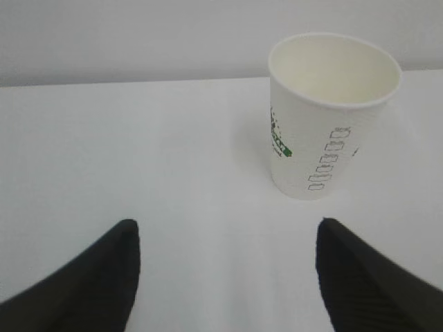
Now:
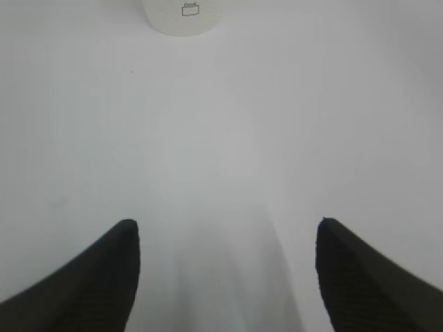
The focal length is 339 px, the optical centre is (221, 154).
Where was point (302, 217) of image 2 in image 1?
out of view
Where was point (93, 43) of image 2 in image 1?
[227, 199]
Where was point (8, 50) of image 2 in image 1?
[160, 198]
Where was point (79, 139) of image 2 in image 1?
[217, 305]
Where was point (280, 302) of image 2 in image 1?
out of view
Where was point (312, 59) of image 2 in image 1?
[427, 245]
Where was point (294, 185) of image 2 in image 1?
out of view
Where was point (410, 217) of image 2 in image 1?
out of view
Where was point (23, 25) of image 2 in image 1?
[171, 172]
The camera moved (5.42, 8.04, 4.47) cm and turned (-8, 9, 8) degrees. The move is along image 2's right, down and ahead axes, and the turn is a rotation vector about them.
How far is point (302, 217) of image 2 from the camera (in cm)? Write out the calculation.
Same point in image 1: out of view, so can't triangulate
Estimated depth ≈ 17.2 cm
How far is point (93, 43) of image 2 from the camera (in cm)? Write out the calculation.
Same point in image 1: (227, 199)
Lens distortion: small
Corrected for the turn = (227, 199) rotated by (8, -9, -8) degrees = (177, 154)
Parallax in y = 154 - 43 = 111 px
Pixels from centre = 154 - 154 = 0 px
Depth = (focal length * move down - pixels from centre * move ahead) / parallax = (339 * 8.04 - 0 * 4.47) / 111 = (2725.56 - 0) / 111 = 2725.56 / 111 = 24.6 cm
